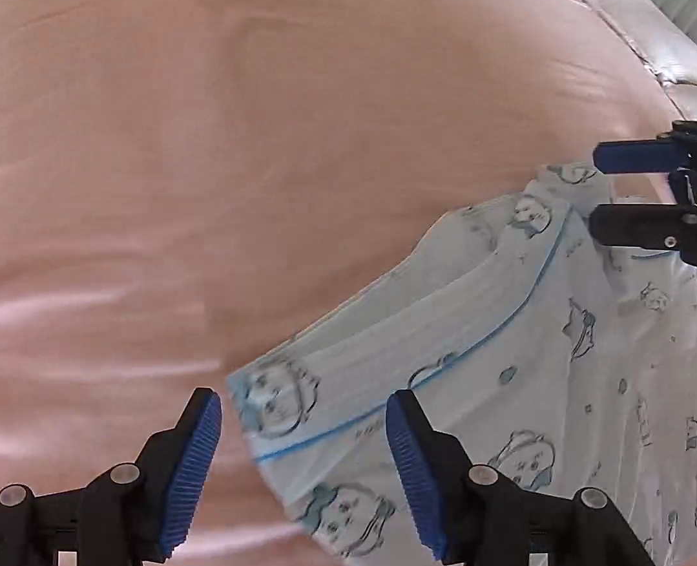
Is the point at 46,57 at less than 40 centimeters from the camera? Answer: yes
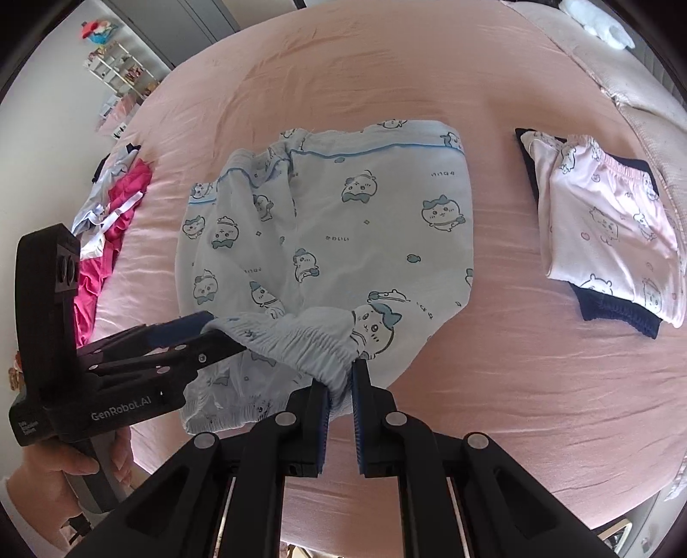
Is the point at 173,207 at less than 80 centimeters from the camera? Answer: yes
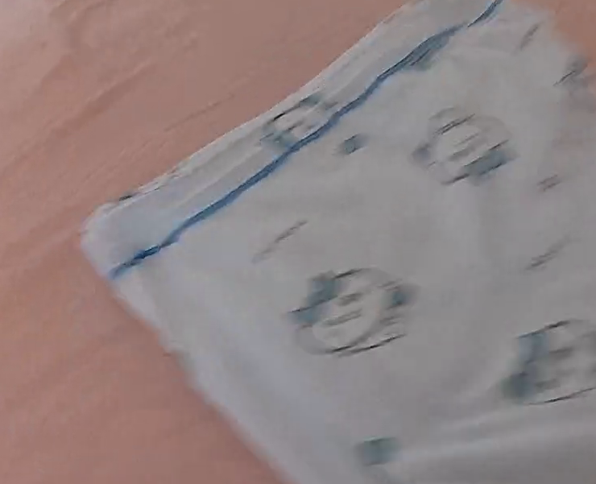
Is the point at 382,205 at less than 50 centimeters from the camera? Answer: yes
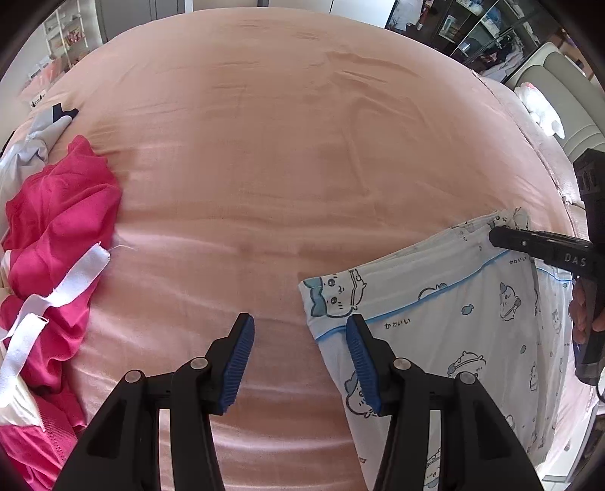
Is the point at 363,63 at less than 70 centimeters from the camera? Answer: yes
